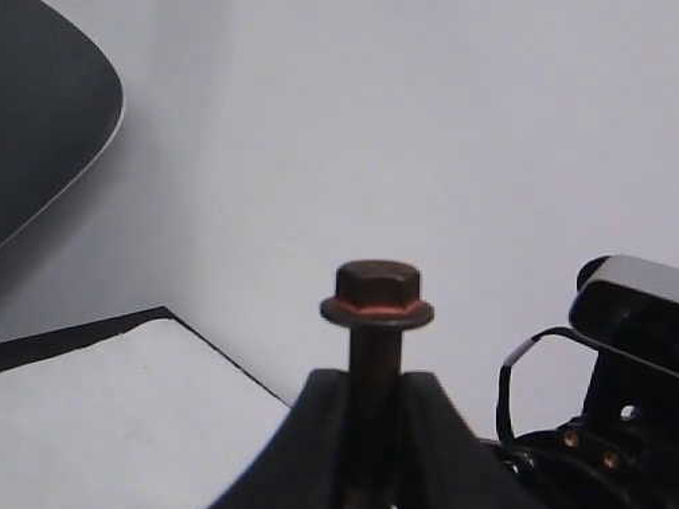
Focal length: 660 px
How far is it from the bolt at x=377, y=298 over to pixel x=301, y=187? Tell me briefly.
approx 67.8 centimeters
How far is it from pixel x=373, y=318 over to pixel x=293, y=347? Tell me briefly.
approx 72.3 centimeters
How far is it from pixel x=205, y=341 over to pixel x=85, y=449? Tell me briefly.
approx 29.2 centimeters
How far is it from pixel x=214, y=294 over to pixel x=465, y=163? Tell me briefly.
approx 35.9 centimeters
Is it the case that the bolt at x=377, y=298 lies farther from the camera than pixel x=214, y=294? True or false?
false
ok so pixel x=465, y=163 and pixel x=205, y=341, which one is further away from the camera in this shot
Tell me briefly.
Pixel x=205, y=341 is the farther one.
